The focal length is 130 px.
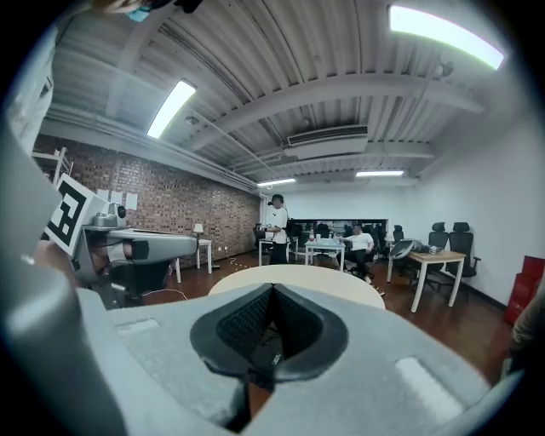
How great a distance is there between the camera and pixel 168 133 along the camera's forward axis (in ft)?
6.326

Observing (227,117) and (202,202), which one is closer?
(227,117)

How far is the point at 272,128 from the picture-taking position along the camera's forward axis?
2.182 m

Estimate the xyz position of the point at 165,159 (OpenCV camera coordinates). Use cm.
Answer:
(-222.9, -126.0, 207.9)

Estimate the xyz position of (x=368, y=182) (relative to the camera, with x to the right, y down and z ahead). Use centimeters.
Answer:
(291.4, -113.3, 329.1)

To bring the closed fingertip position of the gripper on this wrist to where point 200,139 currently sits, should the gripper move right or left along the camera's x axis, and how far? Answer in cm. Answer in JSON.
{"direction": "left", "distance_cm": 138.6}

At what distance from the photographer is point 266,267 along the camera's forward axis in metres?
1.148

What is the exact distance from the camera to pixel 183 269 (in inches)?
102.09

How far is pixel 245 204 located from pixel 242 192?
50.1cm

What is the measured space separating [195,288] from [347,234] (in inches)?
182.00

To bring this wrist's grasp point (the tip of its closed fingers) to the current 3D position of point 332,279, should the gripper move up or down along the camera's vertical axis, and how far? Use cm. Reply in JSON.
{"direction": "down", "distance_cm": 39.9}

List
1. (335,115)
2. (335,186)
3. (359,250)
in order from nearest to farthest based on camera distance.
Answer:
(335,115)
(359,250)
(335,186)

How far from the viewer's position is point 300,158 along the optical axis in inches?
107.42

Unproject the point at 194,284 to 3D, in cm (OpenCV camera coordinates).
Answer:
(-146.1, 122.2, 204.7)

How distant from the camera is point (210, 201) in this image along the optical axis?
3.391 m

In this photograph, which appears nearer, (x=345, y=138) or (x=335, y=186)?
(x=345, y=138)

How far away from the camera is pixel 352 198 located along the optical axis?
3.996 metres

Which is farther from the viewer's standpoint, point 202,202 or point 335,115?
point 202,202

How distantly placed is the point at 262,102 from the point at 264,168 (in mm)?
1986

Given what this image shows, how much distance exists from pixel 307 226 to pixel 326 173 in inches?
80.96

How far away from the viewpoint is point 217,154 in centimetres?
298.5

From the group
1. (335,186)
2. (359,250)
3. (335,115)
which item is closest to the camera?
(335,115)

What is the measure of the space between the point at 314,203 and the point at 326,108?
10.923 feet

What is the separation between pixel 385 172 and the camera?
245.5 centimetres

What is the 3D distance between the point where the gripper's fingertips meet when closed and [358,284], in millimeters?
946

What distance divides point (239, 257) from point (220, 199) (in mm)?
1976

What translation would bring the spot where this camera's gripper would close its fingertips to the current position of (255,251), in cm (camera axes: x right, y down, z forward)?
(-64.2, 120.1, 484.6)
